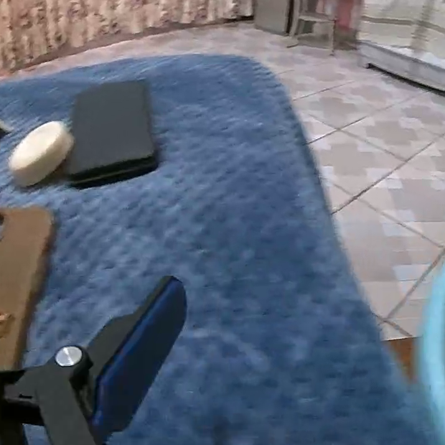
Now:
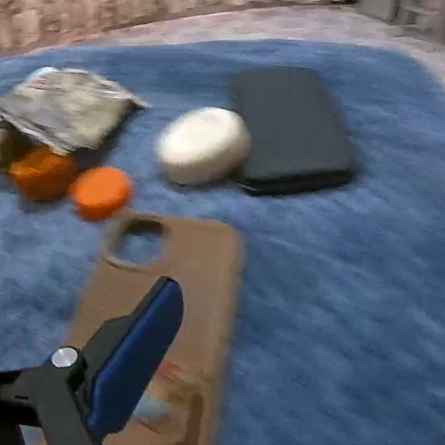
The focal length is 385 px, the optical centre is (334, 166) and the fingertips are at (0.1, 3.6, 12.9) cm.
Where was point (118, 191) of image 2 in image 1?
out of view
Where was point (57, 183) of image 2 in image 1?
out of view
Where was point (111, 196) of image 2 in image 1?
out of view
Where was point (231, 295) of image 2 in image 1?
[41, 261]
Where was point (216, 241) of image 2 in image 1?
[36, 222]
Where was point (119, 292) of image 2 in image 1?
out of view
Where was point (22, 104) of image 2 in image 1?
out of view
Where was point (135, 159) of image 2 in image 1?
out of view
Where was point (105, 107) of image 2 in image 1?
out of view
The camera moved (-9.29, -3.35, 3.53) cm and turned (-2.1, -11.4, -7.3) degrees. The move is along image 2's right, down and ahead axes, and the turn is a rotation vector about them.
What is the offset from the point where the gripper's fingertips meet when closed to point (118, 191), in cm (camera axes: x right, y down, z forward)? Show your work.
In image 1: out of view, so can't triangulate
Estimated depth: about 21.4 cm
Right of the camera: about -13.6 cm
Down from the camera: about 1.6 cm
From the fingertips = (right, down, depth) - fingertips = (-13.6, 1.6, 21.4) - (0.1, 3.6, 12.9) = (-13.7, -2.0, 8.5) cm
Between the fingers? no
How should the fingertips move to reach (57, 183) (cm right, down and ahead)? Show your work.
In image 1: out of view, so can't triangulate
Estimated depth: about 20.4 cm
Right of the camera: about -18.1 cm
Down from the camera: about 1.1 cm
From the fingertips = (right, down, depth) - fingertips = (-18.1, 1.1, 20.4) - (0.1, 3.6, 12.9) = (-18.2, -2.5, 7.5) cm
Between the fingers? no
